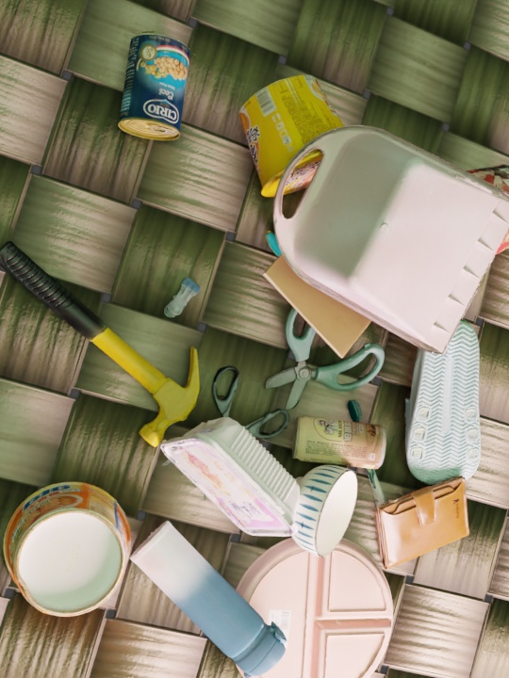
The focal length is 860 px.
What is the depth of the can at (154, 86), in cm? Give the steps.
Opposite edges: (161, 35), (148, 139)
Actual size parallel to the image plane: about 13.0 cm
Apparent size = sqrt((161 - 148)^2 + (139 - 35)^2) = 105 px
Distance from the camera = focal length * actual size / apparent size = 860 * 13.0 / 105 = 106.5 cm
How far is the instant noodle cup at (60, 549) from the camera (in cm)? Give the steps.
Opposite edges: (67, 481), (67, 617)
Actual size parallel to the image plane: about 15.8 cm
Apparent size = 617 - 481 = 136 px
Distance from the camera = focal length * actual size / apparent size = 860 * 15.8 / 136 = 99.9 cm
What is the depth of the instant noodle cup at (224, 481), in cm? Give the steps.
Opposite edges: (186, 432), (290, 535)
Actual size parallel to the image plane: about 17.9 cm
Apparent size = sqrt((290 - 186)^2 + (535 - 432)^2) = 146 px
Distance from the camera = focal length * actual size / apparent size = 860 * 17.9 / 146 = 105.4 cm
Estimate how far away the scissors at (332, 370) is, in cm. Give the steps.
Opposite edges: (284, 325), (382, 367)
Actual size parallel to the image plane: about 14.1 cm
Apparent size = sqrt((382 - 284)^2 + (367 - 325)^2) = 107 px
Distance from the camera = focal length * actual size / apparent size = 860 * 14.1 / 107 = 113.3 cm
